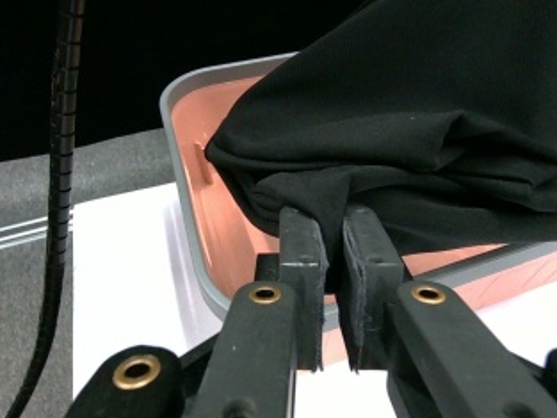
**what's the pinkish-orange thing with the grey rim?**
It's an open plastic bin or basket.

**How far away from the viewer does the point at (420, 98) sit?**
5.2 inches.

**Tell me the distance from the viewpoint to the point at (511, 176).**
4.3 inches.

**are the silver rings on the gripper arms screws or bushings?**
They're brass-coloured, not silver; they look like bushings.

**Work out how far the cloth at (449, 146) is from the camera's viewpoint.**
4.6 inches.

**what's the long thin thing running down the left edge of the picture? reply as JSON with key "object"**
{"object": "black spiral-wrapped cable"}

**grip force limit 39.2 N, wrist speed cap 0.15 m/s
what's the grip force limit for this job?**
39.2 N

